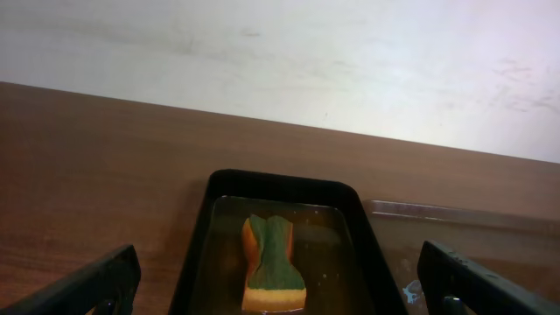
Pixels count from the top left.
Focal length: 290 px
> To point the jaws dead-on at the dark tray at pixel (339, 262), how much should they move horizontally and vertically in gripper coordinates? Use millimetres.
Move 65 mm to the right and 168 mm down.
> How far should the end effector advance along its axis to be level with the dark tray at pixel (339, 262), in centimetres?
Still 15.9 cm.
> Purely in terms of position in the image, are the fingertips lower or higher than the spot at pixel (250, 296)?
The fingertips are higher in the image.
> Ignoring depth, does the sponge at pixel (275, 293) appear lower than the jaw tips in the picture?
Yes.
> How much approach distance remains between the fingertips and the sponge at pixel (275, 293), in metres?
About 0.094 m along the axis.
